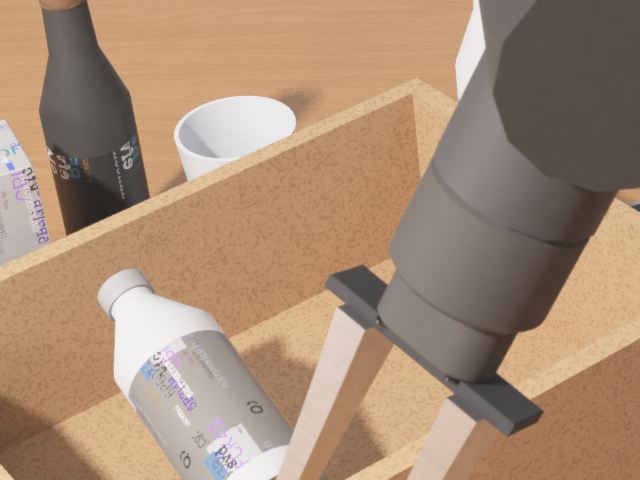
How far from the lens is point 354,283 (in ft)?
2.286

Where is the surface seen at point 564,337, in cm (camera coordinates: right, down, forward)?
(15.3, 6.1, 119.5)

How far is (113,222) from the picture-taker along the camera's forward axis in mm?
1144

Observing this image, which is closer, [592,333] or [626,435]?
[626,435]

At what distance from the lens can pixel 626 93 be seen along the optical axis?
0.588 m

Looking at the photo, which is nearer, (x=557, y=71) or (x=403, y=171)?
(x=557, y=71)

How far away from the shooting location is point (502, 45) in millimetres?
578

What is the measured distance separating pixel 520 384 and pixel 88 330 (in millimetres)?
304

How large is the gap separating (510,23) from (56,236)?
81.7cm

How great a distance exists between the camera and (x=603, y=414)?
1.011 metres

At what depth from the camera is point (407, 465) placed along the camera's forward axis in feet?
3.080

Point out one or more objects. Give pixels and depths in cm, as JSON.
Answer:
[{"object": "bottle", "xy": [192, 386], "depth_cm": 100.9}]

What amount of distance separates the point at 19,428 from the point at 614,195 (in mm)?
610

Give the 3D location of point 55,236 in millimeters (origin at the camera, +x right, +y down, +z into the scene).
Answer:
(-188, -2, 1355)

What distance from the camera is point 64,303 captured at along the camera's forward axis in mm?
1141

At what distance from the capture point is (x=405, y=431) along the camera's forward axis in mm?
1138

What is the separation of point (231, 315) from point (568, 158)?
64.1 cm

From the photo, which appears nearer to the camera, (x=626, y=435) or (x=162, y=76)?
(x=626, y=435)
